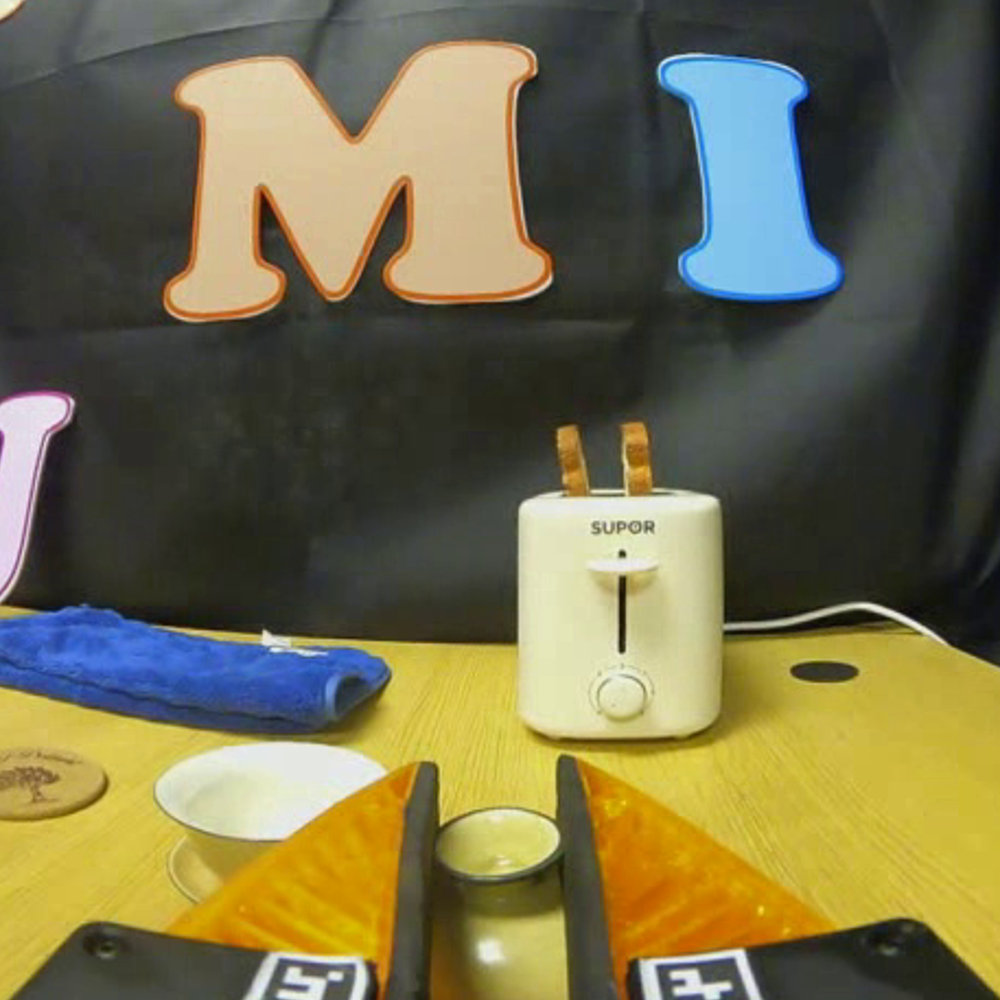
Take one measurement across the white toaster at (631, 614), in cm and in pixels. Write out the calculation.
Actual size ≈ 12.9 cm
Opposite edges: (517, 614), (723, 614)
Apparent size = 723 − 517 = 206 px
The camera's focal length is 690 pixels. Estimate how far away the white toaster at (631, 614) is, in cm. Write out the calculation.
Depth = focal length × actual size / apparent size = 690 × 12.9 / 206 = 43.2 cm
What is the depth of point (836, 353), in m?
0.62
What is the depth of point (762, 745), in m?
0.38
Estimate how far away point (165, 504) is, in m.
0.69
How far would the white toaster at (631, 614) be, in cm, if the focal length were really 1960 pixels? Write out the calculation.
Depth = focal length × actual size / apparent size = 1960 × 12.9 / 206 = 122.7 cm
